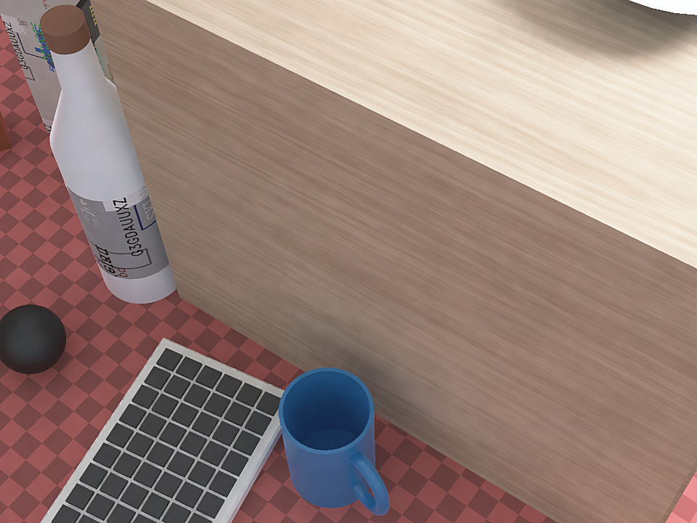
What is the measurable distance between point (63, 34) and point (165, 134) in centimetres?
9.3

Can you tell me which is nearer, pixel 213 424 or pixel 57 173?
pixel 213 424

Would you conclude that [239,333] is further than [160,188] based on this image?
Yes

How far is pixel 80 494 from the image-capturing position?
84.3 cm

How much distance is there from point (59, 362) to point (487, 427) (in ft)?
1.233

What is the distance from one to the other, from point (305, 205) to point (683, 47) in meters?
0.249

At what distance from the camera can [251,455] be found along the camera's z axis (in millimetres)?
860

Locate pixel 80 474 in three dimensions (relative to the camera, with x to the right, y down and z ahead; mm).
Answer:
(-210, 167, 855)

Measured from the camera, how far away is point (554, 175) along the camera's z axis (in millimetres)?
553

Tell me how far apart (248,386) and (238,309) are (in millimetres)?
63

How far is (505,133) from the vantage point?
0.569m

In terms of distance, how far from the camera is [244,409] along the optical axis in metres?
0.879

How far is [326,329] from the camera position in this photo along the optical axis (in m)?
0.825

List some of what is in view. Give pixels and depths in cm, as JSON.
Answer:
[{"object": "ball", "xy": [31, 339], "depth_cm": 88.0}, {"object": "mug", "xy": [329, 425], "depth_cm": 87.6}]

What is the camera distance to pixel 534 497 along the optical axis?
82.7 cm

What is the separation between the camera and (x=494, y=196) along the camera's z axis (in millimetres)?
573

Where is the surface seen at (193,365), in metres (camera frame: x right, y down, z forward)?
(-0.129, 0.086, 0.903)

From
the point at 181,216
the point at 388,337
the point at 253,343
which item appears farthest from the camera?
the point at 253,343
